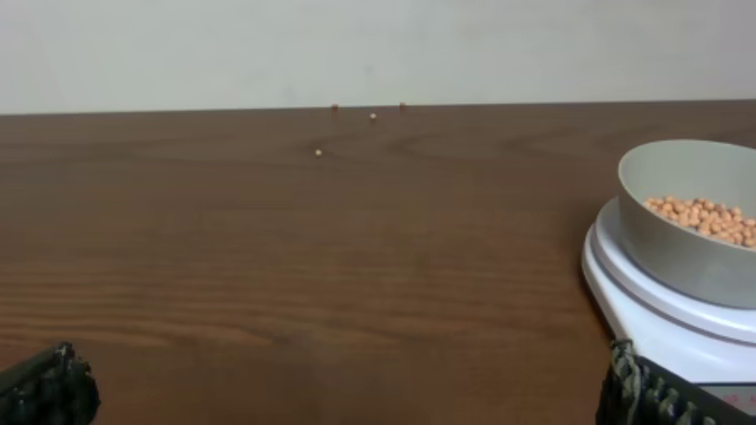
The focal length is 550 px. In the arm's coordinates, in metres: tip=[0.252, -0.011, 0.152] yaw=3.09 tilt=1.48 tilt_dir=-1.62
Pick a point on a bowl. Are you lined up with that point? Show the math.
Bowl: at (738, 276)
Spot straight below the gripper: below the picture
Offset right in the picture ≈ 0.189 m
Offset up in the picture ≈ 0.142 m
Picture right, in the arm's axes = (cos(yaw), sin(yaw)) = (cos(3.09), sin(3.09)) = (-0.999, 0.052)
Picture up, in the arm's axes = (-sin(yaw), cos(yaw)) = (-0.052, -0.999)
Move = offset right × picture right + offset up × picture up = 0.189 × (-0.999, 0.052) + 0.142 × (-0.052, -0.999) = (-0.196, -0.132) m
Goal = tip + move = (0.252, -0.011) + (-0.196, -0.132) = (0.056, -0.143) m
Distance to move = √((-0.196)² + (-0.132)²) = 0.236 m
Lined up (within 0.02 m)? 0.236 ≥ 0.02, so no
